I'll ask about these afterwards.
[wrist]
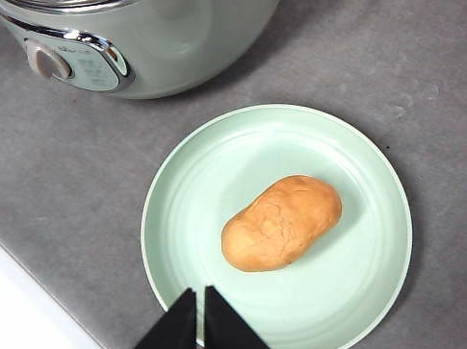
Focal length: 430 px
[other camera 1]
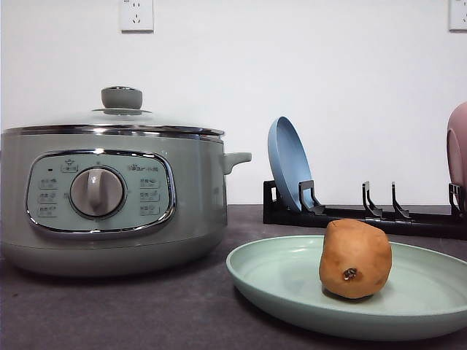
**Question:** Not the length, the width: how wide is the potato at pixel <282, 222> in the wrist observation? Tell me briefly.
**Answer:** About 5.0 cm, judging by the image.

